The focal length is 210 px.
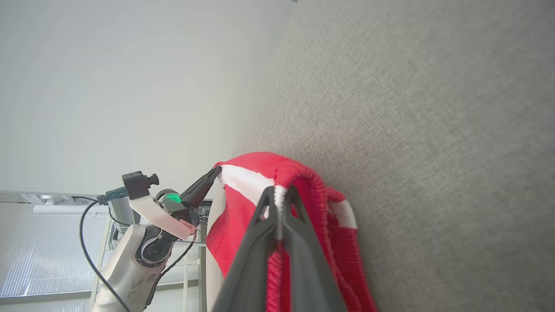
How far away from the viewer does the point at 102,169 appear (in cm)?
81.2

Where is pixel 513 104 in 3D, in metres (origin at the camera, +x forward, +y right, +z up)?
(0.072, 0.085, 0.018)

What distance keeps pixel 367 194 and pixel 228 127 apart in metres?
0.661

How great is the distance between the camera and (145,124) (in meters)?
0.684

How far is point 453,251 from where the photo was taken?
0.274 ft

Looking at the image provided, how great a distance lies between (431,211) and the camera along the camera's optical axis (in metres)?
0.093

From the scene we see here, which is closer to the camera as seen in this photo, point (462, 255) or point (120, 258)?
point (462, 255)

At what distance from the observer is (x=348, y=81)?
0.155m

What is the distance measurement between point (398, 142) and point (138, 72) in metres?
0.651

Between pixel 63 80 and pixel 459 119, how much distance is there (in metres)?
0.799

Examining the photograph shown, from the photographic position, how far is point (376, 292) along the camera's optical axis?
113 mm

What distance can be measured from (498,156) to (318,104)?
130mm

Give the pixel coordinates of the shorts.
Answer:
(242, 173)

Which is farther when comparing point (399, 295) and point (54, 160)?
point (54, 160)

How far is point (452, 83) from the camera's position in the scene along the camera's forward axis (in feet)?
0.299

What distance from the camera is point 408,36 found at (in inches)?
4.49

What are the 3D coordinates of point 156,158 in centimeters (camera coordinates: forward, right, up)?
(80.7, -45.3, -1.2)

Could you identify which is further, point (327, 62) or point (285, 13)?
point (285, 13)
